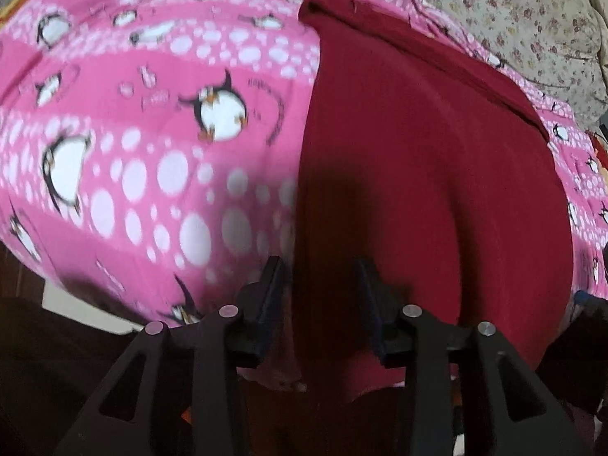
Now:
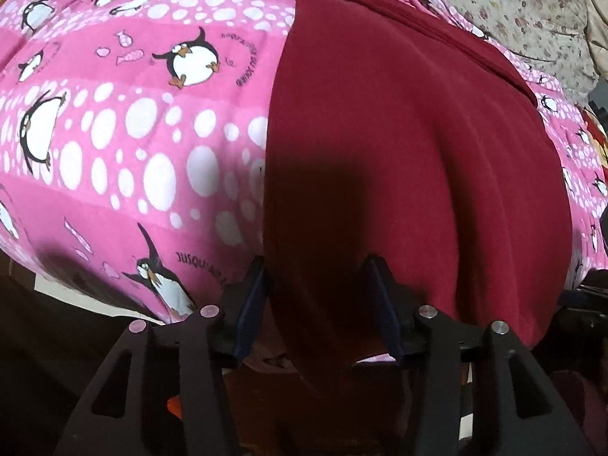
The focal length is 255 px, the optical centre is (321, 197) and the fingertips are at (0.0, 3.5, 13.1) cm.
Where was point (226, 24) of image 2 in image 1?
[252, 69]
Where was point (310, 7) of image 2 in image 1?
[334, 46]
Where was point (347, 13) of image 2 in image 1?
[370, 52]
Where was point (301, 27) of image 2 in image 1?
[326, 69]
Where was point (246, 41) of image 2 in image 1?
[273, 91]
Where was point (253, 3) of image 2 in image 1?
[278, 40]
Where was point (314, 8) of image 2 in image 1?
[338, 47]
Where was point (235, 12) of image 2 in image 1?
[260, 53]
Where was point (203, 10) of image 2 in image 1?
[228, 47]
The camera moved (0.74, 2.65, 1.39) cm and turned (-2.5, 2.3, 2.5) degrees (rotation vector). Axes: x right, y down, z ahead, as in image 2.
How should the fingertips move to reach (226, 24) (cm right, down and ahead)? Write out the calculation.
In image 1: (252, 69)
Lens distortion: too large to triangulate
Depth by eye ~ 14.4 cm
Right of the camera ~ -6.9 cm
Down from the camera ~ -12.5 cm
From the fingertips = (right, down, depth) - fingertips = (-6.9, -12.5, 14.4) - (0.0, 3.5, 13.1) = (-6.9, -16.0, 1.3) cm
If I closed now, would that point be between the fingertips? no
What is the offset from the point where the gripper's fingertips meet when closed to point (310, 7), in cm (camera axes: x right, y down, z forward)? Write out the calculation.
In image 1: (334, 46)
Lens distortion: too large to triangulate
Depth by eye ~ 17.5 cm
Right of the camera ~ -0.9 cm
Down from the camera ~ -16.4 cm
From the fingertips = (right, down, depth) - fingertips = (-0.9, -16.4, 17.5) - (0.0, 3.5, 13.1) = (-0.9, -19.9, 4.4) cm
If I closed now, would that point be between the fingertips? no
